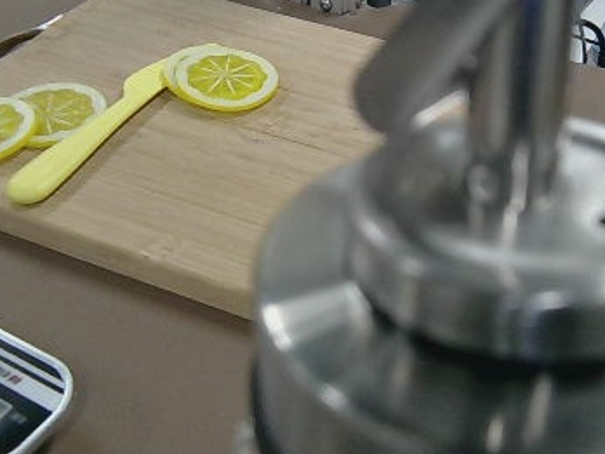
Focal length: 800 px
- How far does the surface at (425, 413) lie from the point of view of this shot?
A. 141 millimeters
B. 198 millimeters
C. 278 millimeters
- A
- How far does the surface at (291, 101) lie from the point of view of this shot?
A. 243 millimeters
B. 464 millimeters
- B
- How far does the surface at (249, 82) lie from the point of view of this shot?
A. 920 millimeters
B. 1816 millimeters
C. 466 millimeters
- C
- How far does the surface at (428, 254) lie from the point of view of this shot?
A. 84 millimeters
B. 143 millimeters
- B
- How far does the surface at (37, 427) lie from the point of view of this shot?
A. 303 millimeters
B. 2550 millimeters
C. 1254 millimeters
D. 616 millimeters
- A
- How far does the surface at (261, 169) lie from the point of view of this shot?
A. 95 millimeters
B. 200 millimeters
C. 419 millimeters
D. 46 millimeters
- C
